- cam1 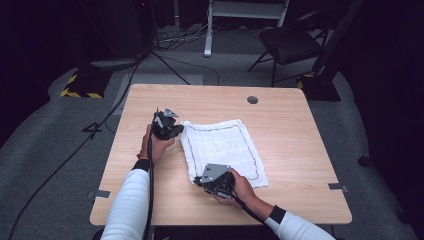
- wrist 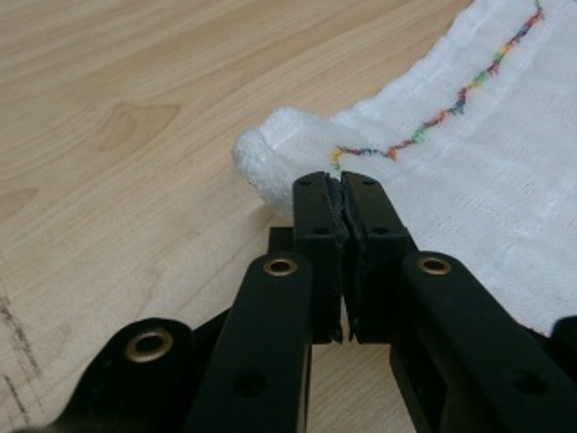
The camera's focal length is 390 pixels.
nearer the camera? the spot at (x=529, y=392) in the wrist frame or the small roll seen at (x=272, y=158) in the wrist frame spot at (x=529, y=392) in the wrist frame
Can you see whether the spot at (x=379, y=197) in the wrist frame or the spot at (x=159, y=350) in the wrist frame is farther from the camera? spot at (x=379, y=197) in the wrist frame
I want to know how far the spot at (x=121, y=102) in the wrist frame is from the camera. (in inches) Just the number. 7.0
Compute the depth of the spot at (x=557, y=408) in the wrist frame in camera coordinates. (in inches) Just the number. 1.8
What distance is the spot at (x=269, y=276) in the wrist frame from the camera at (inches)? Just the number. 2.9
